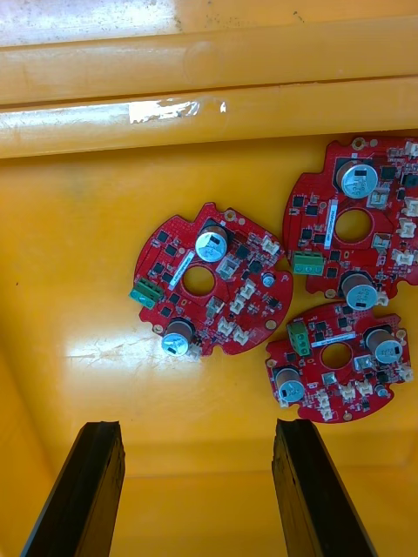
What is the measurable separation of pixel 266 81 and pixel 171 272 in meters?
0.118

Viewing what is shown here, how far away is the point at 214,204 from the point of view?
0.610 ft

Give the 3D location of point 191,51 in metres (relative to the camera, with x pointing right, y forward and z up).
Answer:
(-0.003, 0.102, 0.065)

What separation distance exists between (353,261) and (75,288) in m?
0.166

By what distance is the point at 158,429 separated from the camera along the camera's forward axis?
0.878 feet

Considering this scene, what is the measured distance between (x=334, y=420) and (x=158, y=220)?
18.2 cm

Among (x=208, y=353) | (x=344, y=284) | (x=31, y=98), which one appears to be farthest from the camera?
(x=208, y=353)

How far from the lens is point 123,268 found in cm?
20.6

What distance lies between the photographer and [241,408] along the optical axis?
25.6 cm

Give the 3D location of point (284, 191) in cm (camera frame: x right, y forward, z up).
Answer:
(4.5, 18.5, 4.2)

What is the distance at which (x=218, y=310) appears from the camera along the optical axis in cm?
20.5

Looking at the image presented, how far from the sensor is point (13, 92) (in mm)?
106

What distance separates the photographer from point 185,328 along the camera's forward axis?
20.7 cm

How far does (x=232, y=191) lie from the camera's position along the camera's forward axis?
0.185 meters

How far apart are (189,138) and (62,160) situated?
9.7 cm

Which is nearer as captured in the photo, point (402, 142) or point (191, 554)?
point (402, 142)

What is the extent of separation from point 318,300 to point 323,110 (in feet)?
0.428

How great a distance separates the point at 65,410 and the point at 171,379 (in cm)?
8.8

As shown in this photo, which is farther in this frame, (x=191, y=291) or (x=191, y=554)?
(x=191, y=554)

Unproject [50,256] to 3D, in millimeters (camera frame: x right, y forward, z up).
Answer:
(-90, 203, 8)

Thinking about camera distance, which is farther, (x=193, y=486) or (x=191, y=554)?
(x=193, y=486)

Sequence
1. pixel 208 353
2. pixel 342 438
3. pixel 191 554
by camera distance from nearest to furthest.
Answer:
pixel 208 353, pixel 191 554, pixel 342 438

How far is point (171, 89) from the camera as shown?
10.6 centimetres
